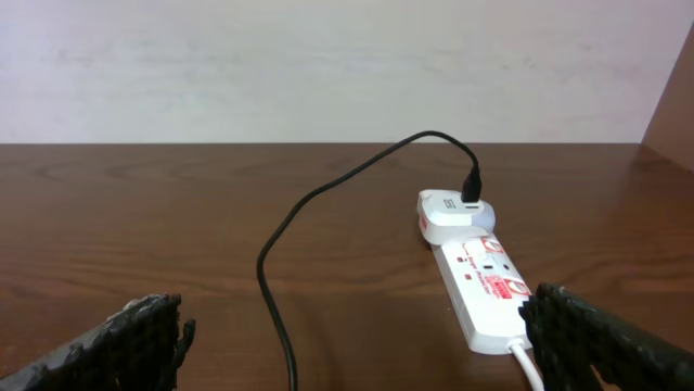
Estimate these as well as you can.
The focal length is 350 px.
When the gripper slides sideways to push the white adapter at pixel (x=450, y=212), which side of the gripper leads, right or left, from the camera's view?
right
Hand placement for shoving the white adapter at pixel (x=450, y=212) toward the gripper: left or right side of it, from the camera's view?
right
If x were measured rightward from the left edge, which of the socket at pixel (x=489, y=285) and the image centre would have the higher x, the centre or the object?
the object
